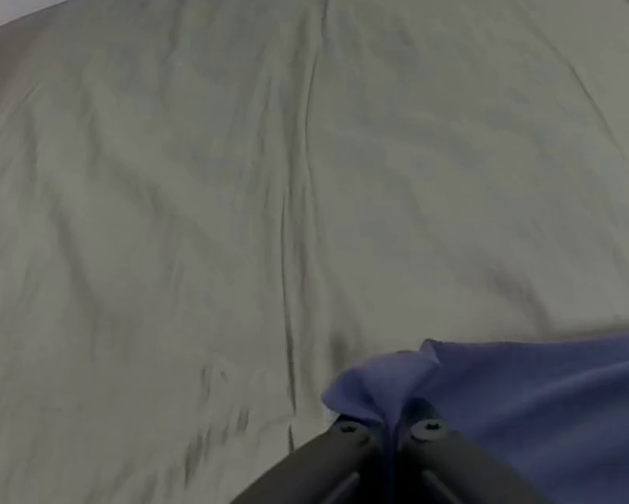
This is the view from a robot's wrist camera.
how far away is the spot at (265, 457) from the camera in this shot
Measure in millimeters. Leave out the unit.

211

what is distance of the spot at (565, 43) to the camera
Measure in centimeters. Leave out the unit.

41.8

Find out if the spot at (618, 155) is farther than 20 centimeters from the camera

Yes

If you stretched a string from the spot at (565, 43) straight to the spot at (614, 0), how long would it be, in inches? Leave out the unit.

9.7

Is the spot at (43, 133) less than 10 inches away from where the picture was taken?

No

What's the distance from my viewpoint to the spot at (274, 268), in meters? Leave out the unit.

0.277

